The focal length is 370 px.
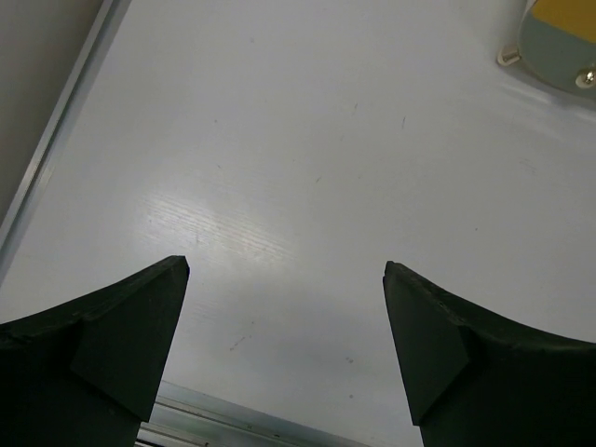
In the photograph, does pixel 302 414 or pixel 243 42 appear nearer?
pixel 302 414

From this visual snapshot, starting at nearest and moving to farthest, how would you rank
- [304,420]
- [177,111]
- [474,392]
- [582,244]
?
[474,392] < [304,420] < [177,111] < [582,244]

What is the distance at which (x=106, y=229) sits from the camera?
0.408 meters

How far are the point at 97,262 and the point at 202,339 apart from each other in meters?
0.145

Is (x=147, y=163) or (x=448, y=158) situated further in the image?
(x=448, y=158)

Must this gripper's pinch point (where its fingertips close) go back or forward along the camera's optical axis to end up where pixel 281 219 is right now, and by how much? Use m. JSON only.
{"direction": "forward", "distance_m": 0.279}

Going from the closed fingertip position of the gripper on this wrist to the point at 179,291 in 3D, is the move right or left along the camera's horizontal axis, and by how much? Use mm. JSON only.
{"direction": "left", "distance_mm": 41}

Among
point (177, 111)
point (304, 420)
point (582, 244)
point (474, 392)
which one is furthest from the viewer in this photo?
point (582, 244)

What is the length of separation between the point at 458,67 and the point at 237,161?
12.44 inches

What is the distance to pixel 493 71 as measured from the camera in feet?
1.584

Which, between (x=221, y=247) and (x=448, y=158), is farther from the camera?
(x=448, y=158)

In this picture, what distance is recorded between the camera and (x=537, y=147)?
474 mm

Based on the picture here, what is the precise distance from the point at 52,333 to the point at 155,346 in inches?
2.10

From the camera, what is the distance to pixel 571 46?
0.402 metres

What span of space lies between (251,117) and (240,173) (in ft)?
0.233

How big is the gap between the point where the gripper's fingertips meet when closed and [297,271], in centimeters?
27.5

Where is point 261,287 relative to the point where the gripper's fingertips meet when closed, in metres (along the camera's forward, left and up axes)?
(0.267, 0.036, -0.052)

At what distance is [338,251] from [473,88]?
28.3 centimetres

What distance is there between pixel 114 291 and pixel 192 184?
1.101ft

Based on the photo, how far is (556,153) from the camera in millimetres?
476

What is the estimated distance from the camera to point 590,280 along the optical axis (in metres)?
0.457

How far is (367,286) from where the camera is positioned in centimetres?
42.8

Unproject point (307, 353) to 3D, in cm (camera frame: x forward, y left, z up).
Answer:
(41.2, -1.1, -14.2)

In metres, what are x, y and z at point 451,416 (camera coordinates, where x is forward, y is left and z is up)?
(0.085, -0.036, -0.045)

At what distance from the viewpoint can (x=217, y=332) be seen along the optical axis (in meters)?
0.405

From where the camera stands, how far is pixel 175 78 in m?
0.439

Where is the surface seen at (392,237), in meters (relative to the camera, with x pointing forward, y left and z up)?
(0.439, -0.113, -0.012)
